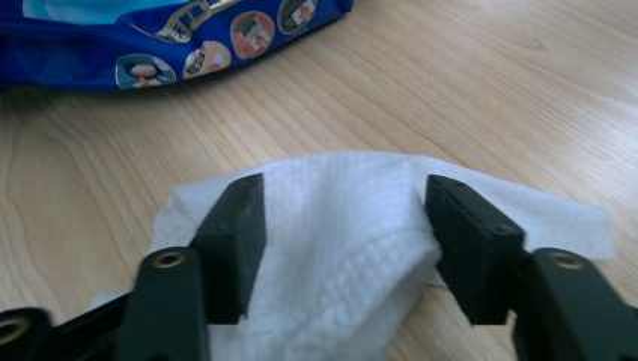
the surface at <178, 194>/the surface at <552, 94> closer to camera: surface at <178, 194>
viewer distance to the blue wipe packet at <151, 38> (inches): 4.5
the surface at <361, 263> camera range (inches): 3.1
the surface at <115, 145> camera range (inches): 4.9
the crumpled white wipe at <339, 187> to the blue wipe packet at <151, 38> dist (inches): 3.4
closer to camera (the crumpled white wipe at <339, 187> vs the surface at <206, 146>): crumpled white wipe at <339, 187>
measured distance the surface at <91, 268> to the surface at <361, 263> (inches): 3.3
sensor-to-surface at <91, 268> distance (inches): 4.0
